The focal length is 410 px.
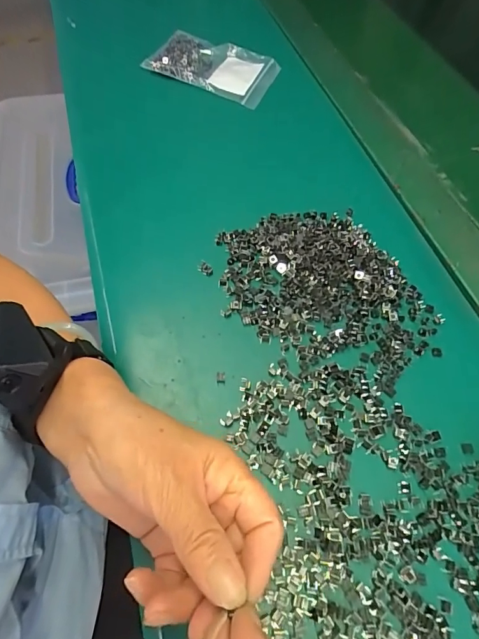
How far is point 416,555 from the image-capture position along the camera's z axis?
263mm

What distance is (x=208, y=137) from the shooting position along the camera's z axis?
549mm

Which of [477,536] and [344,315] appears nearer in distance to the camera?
[477,536]

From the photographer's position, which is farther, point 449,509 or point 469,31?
point 469,31

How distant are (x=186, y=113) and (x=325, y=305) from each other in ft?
1.13

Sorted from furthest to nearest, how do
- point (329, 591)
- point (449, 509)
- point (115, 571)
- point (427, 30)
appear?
point (427, 30)
point (115, 571)
point (449, 509)
point (329, 591)

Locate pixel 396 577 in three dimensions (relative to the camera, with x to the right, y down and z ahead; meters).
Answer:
(0.092, 0.150, 0.257)

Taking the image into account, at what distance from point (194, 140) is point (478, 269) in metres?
0.39

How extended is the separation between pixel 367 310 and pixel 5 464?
0.28 meters

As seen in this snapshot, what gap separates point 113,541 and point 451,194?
51.8 cm

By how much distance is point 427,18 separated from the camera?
1.02m

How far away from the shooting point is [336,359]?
0.32 m

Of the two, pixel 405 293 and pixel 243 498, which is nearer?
pixel 243 498

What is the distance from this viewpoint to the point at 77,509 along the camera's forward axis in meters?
0.38

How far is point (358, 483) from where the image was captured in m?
0.28

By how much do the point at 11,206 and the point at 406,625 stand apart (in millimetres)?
1227

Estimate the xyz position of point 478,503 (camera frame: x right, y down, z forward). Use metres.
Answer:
(0.153, 0.117, 0.279)

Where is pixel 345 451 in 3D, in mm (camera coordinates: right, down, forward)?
(72, 89, 290)

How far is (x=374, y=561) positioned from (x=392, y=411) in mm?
95

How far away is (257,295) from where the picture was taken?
1.119 ft

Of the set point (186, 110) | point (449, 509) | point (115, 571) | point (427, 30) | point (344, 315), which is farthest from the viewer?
point (427, 30)

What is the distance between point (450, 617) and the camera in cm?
25.1

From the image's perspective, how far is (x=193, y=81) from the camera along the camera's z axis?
0.48 m
